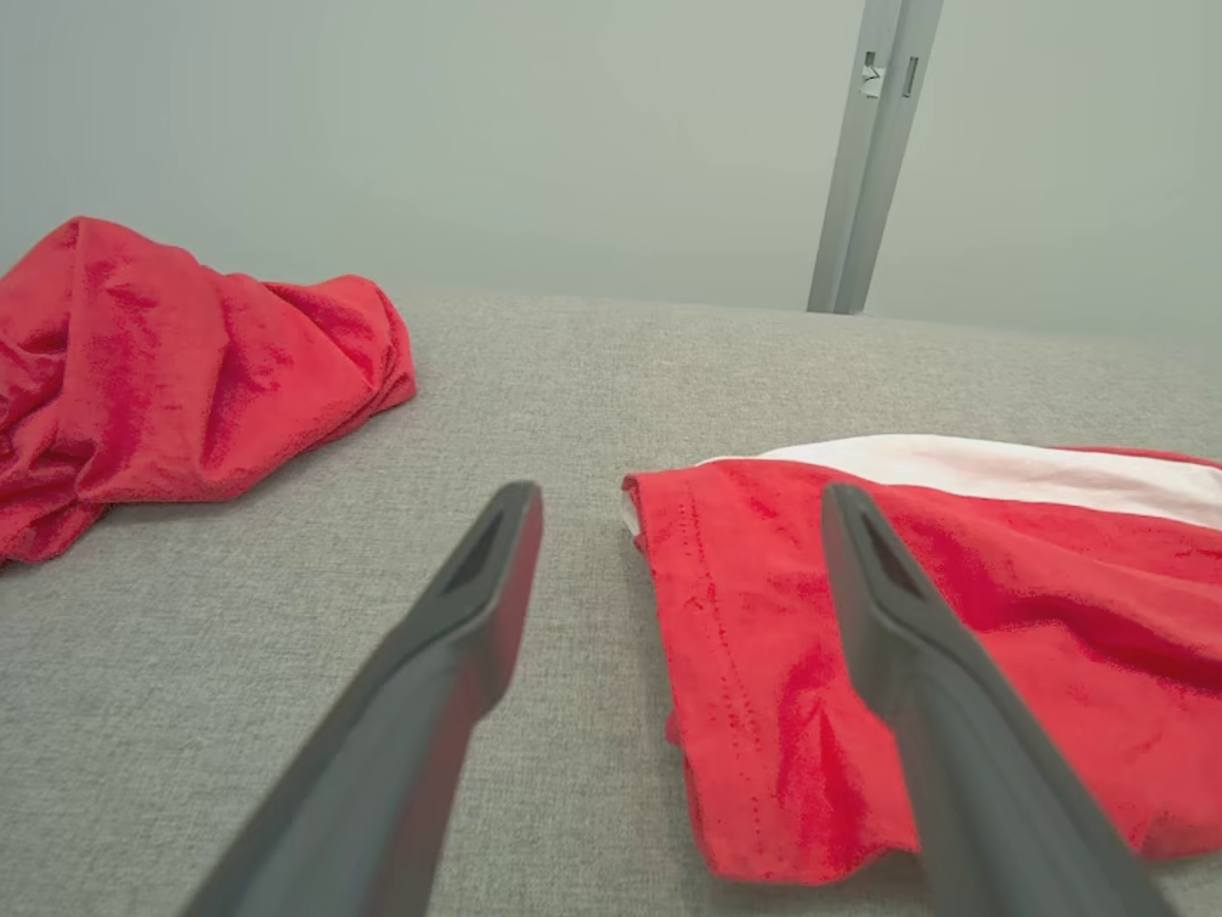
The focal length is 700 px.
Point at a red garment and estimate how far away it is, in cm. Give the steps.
Pixel: (152, 370)
Endpoints: (1, 279), (93, 520)
Span in the image = sqrt((93 - 1)**2 + (520 - 279)**2) = 258 px
Real span ~ 8.6 cm
Distance = focal length * real span / span in the image = 700 * 8.6 / 258 = 23.3 cm
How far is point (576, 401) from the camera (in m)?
0.313
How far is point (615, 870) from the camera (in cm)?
16.2
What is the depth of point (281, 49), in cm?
57.8
